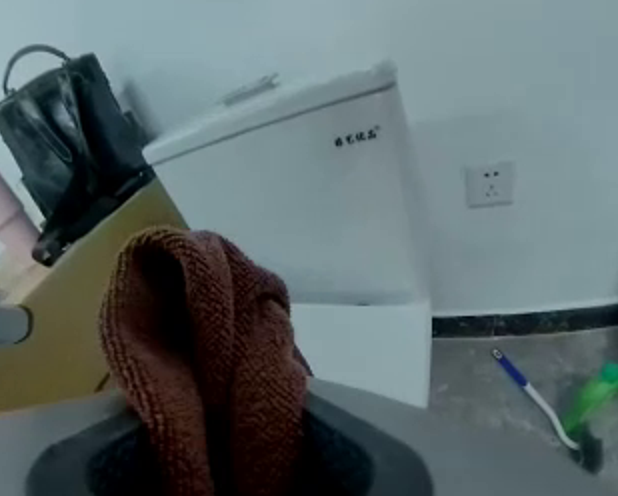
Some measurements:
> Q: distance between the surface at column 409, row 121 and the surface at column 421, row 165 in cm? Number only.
8.4
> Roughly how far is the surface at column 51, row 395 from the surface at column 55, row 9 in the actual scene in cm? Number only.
83.9
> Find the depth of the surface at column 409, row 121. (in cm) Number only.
48.9
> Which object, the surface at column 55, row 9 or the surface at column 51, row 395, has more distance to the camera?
surface at column 55, row 9
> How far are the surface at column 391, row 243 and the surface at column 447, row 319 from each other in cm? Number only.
48.6
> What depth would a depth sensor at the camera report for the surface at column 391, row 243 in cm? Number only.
39.1
